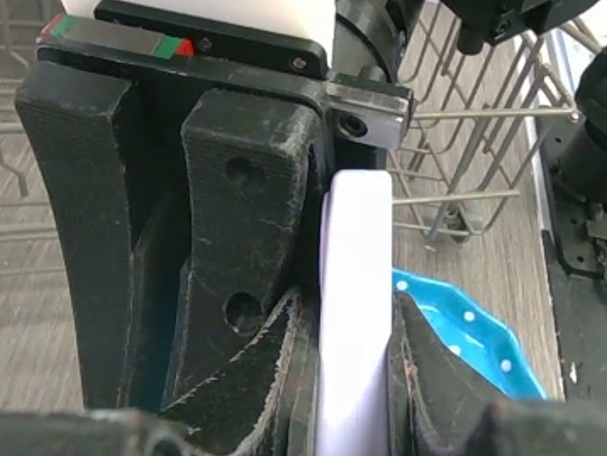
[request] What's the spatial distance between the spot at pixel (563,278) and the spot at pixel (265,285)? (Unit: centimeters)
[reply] 42.8
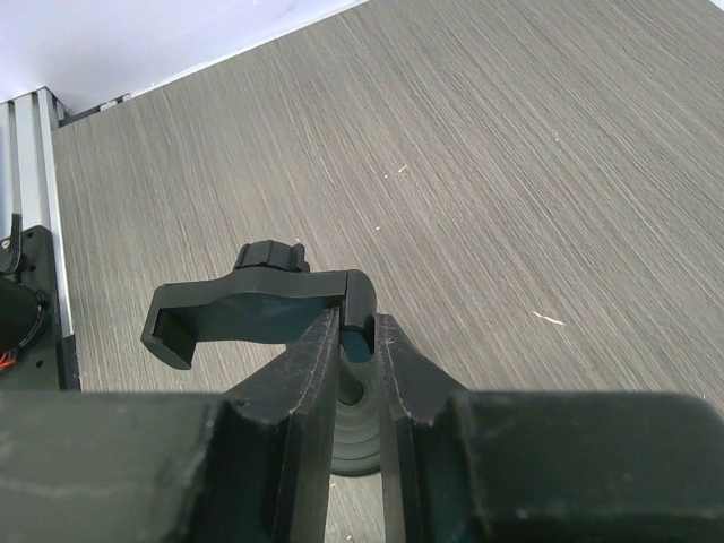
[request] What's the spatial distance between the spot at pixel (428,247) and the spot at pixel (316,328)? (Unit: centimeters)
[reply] 26.6
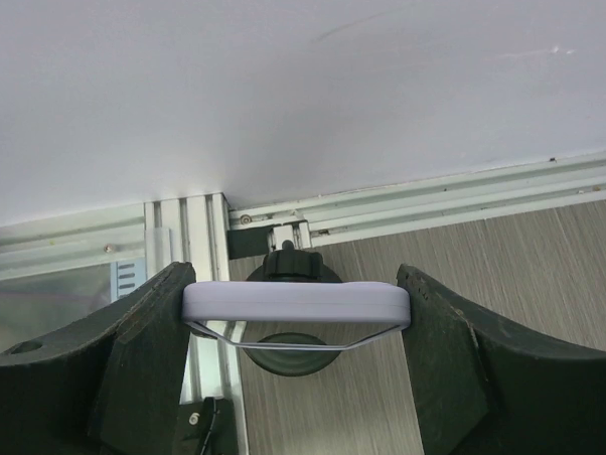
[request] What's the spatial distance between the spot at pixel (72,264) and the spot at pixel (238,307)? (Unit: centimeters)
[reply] 38.4
